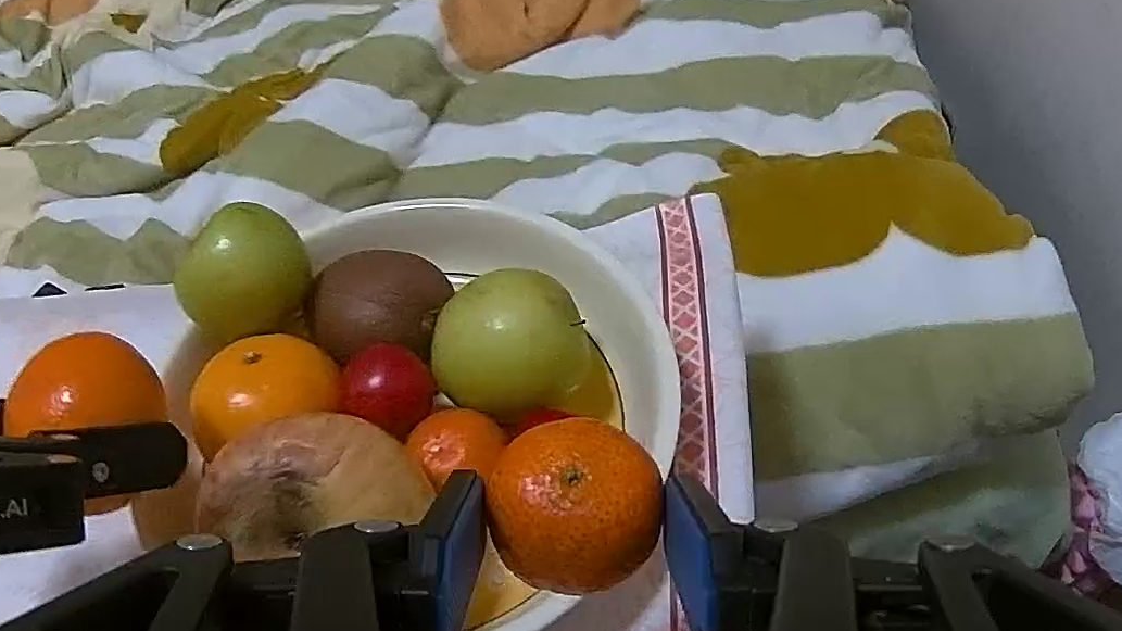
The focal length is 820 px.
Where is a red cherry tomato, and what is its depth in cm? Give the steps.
Pixel: (386, 387)
Edges: (344, 365), (433, 409)
Span in the image = sqrt((433 - 344)^2 + (409 - 365)^2) = 99 px
Actual span ≈ 3.4 cm
Distance = focal length * actual span / span in the image = 820 * 3.4 / 99 = 28.2 cm
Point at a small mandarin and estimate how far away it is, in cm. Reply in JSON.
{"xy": [454, 445], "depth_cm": 24.6}
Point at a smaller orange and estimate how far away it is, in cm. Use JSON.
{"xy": [263, 390], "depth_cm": 25.5}
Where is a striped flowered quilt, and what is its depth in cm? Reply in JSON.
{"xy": [339, 87], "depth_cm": 71.9}
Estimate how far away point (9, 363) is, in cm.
34.3
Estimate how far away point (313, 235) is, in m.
0.330
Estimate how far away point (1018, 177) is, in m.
0.823
